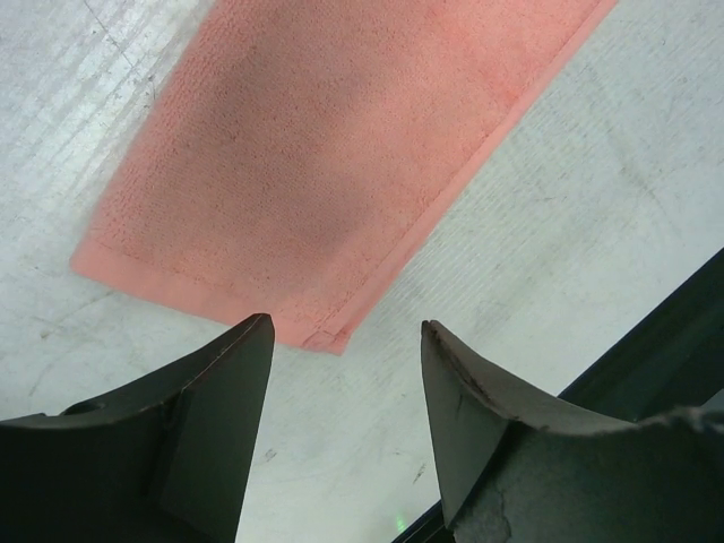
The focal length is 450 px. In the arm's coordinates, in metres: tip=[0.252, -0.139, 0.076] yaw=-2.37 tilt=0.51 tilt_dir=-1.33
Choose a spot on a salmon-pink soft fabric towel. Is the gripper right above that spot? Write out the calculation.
Salmon-pink soft fabric towel: at (315, 130)
Where the gripper would land: (313, 255)
Error right in the image ≈ 0.003 m
Error up in the image ≈ 0.054 m
Image right, in the arm's axes = (cos(yaw), sin(yaw)) = (cos(-2.37), sin(-2.37)) = (-0.717, -0.697)
Image up, in the arm's axes = (-sin(yaw), cos(yaw)) = (0.697, -0.717)
Move = error right × image right + error up × image up = 0.003 × (-0.717, -0.697) + 0.054 × (0.697, -0.717) = (0.035, -0.041) m
Goal = tip + move = (0.252, -0.139) + (0.035, -0.041) = (0.287, -0.180) m
Distance to move = √(0.035² + (-0.041)²) = 0.054 m
Lined up (within 0.02 m)? 0.054 ≥ 0.02, so no
